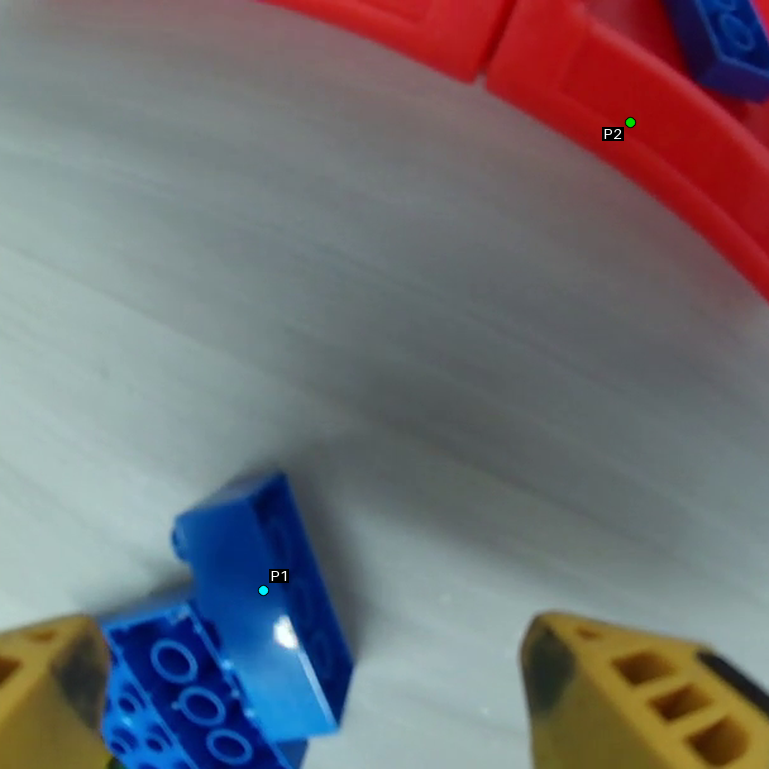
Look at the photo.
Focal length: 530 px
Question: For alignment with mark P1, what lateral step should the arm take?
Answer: Left: 1.4 centimeters.

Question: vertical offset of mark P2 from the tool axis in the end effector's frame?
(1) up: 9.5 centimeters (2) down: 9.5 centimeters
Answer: (1)

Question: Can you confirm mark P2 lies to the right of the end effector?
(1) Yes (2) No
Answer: (1)

